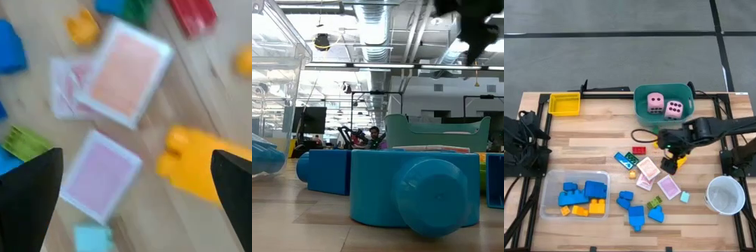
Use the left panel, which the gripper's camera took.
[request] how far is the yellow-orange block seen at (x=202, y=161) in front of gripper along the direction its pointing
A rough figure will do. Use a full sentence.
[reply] The fingertips would draw level with the yellow-orange block seen at (x=202, y=161) after a forward move of 0.12 meters.
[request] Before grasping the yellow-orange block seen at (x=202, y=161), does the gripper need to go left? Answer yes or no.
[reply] No
